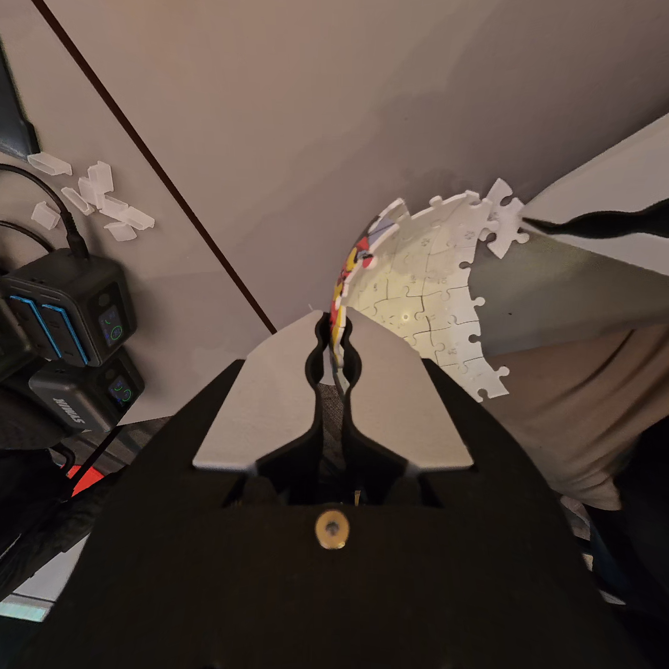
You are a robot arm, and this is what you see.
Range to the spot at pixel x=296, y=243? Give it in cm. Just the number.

18

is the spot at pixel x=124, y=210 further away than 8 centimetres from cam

Yes.

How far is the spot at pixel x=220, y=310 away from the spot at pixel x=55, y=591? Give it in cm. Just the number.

475

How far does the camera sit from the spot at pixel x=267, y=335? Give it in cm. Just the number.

25

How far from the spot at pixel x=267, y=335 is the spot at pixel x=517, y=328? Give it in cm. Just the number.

19

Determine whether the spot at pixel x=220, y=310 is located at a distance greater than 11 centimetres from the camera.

Yes.

